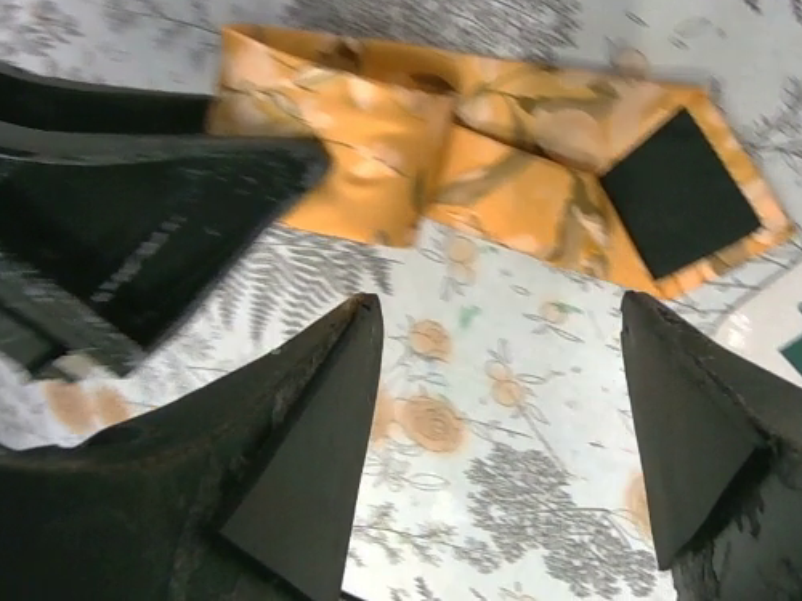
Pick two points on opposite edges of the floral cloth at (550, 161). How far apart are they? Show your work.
Actual span ~ 17.7 cm
Edges: (217, 101), (777, 203)
Apparent span = sqrt((777 - 217)**2 + (203 - 101)**2) = 569 px
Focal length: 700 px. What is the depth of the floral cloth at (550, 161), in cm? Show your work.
Distance from the camera = focal length * actual span / apparent span = 700 * 17.7 / 569 = 21.8 cm
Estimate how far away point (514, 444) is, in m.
0.281
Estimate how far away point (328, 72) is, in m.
0.214
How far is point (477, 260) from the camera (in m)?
0.265
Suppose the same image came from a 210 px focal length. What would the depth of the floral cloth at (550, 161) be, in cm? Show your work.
Distance from the camera = focal length * actual span / apparent span = 210 * 17.7 / 569 = 6.5 cm
